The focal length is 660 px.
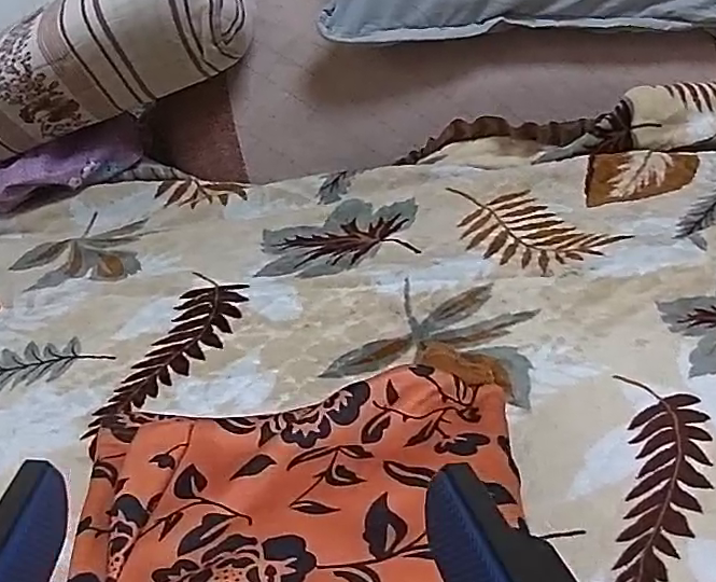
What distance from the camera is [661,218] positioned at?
1.991 feet

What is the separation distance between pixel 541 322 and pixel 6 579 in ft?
1.54

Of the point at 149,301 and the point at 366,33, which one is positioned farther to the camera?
the point at 366,33

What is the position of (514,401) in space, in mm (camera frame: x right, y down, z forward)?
(109, 75, 446)

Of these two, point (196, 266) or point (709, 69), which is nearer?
point (196, 266)

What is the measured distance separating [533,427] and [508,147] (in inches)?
15.26

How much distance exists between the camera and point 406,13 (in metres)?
0.65

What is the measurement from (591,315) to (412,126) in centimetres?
33.6

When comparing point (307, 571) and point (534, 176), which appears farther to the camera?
point (534, 176)

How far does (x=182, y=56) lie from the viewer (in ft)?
2.05

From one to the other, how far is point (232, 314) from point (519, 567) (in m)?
0.48

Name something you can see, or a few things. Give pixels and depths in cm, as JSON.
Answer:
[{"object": "leaf-patterned bedspread", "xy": [710, 482], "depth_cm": 35.8}]

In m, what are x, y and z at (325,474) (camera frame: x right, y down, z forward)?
(-0.015, 0.097, 0.341)

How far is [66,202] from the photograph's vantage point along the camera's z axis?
720mm

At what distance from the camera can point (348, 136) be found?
2.451 feet

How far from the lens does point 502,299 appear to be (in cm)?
53.5

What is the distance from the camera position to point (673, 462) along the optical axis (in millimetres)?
378

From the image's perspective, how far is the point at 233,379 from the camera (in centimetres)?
49.1
